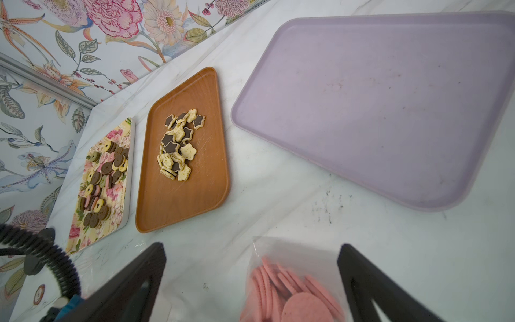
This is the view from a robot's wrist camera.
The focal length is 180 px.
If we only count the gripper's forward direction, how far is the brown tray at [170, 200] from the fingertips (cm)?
20.8 cm more.
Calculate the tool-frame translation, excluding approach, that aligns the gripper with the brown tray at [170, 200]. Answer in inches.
The gripper should go 6.2 in left and 5.5 in down.
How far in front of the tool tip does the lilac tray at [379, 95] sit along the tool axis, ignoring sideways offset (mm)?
176 mm from the fingertips.
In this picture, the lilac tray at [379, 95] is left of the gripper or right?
That's right.
